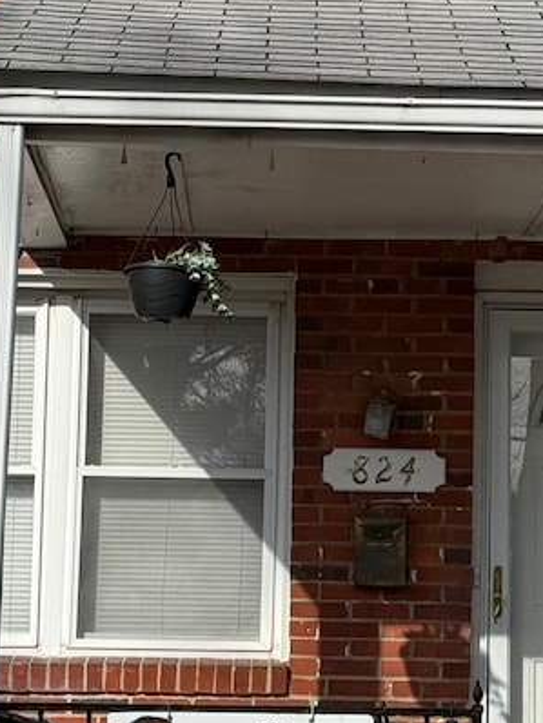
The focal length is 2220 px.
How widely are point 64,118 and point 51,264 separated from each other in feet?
6.39

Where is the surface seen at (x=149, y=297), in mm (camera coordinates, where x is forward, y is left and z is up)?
(7797, 426, 226)

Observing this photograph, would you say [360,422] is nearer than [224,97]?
No

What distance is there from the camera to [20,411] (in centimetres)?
909

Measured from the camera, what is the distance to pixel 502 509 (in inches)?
355

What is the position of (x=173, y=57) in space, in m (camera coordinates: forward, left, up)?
(7.34, 0.33, 1.01)

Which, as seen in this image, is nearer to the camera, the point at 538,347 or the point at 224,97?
the point at 224,97

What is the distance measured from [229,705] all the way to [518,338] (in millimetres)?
1898

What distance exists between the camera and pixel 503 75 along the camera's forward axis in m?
7.29

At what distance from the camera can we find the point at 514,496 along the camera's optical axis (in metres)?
9.08

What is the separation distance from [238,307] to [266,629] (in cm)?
130

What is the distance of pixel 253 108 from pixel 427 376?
2.12 meters

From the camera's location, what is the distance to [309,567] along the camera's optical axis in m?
8.93

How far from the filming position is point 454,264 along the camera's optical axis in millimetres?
9012

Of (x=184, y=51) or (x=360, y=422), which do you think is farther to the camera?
(x=360, y=422)

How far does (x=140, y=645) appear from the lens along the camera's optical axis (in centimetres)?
898

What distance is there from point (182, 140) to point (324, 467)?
2100 mm

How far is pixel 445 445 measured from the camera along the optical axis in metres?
8.95

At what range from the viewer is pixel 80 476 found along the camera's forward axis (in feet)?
29.7

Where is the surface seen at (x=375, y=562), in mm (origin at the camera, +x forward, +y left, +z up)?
(8877, -412, -796)

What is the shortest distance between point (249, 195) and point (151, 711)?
2.02 m
